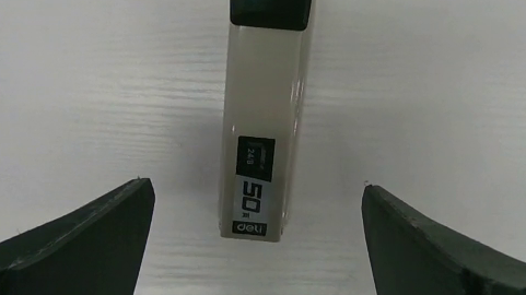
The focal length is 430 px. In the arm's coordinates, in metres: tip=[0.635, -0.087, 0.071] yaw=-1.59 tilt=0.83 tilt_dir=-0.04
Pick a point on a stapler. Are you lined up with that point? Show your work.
Stapler: at (261, 150)
Where the gripper would land if lowered vertically: (256, 189)
Error right in the picture ≈ 0.002 m
Error up in the picture ≈ 0.015 m
Picture right, in the arm's axes = (cos(yaw), sin(yaw)) = (cos(-1.59), sin(-1.59)) = (-0.019, -1.000)
Picture up, in the arm's axes = (-sin(yaw), cos(yaw)) = (1.000, -0.019)
Move = error right · picture right + error up · picture up = 0.002 · (-0.019, -1.000) + 0.015 · (1.000, -0.019) = (0.015, -0.002) m
New position = tip + move = (0.635, -0.087) + (0.015, -0.002) = (0.650, -0.089) m
Distance to move = √(0.015² + (-0.002)²) = 0.015 m
Lined up (within 0.02 m)? 0.015 < 0.02, so yes
